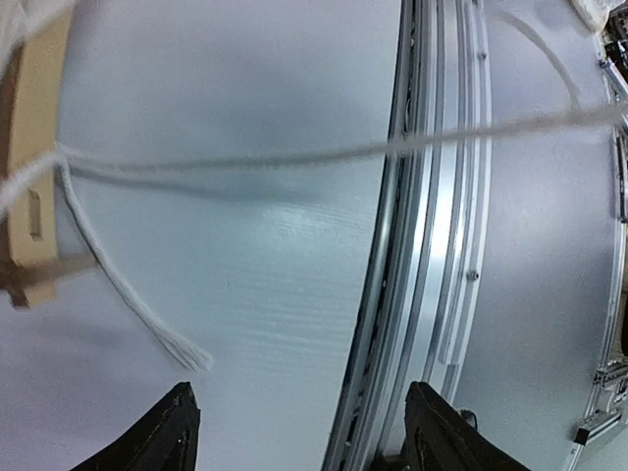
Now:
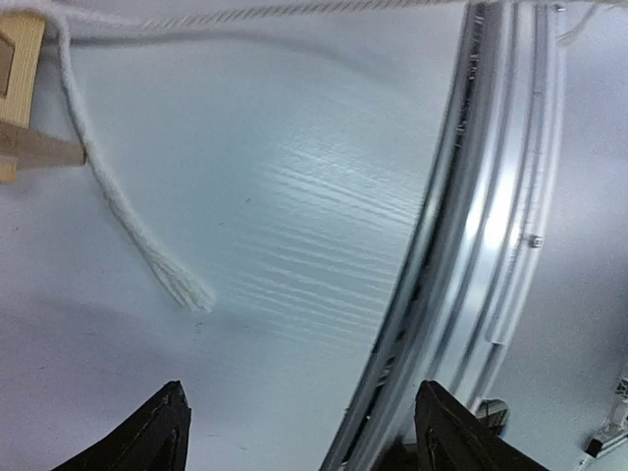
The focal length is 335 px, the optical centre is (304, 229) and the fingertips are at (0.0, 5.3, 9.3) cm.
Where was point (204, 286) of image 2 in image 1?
[203, 351]
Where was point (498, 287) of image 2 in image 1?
[445, 317]
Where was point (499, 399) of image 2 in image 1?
[468, 410]
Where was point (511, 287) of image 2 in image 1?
[457, 316]
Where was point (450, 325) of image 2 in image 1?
[407, 354]
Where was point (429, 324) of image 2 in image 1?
[388, 355]
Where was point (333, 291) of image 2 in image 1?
[305, 343]
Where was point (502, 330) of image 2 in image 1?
[455, 352]
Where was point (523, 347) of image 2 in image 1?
[479, 363]
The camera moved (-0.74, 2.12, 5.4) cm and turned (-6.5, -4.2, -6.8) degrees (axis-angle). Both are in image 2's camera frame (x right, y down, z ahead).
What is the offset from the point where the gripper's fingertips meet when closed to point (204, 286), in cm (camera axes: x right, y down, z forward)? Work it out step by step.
Same point in image 1: (203, 351)
Lens distortion: too large to triangulate
Estimated depth ≈ 17.5 cm
Right of the camera ≈ -5.4 cm
Down from the camera ≈ 3.1 cm
From the fingertips = (right, down, depth) - fingertips = (-5.4, 3.1, 17.5) - (0.0, 5.3, 9.3) = (-5.4, -2.2, 8.2) cm
Between the fingers? no
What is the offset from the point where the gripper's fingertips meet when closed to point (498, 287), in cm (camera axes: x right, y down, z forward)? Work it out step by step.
Same point in image 1: (445, 317)
Lens distortion: too large to triangulate
Estimated depth ≈ 21.8 cm
Right of the camera ≈ 14.5 cm
Down from the camera ≈ 4.3 cm
From the fingertips = (right, down, depth) - fingertips = (14.5, 4.3, 21.8) - (0.0, 5.3, 9.3) = (14.5, -1.0, 12.5) cm
Between the fingers? no
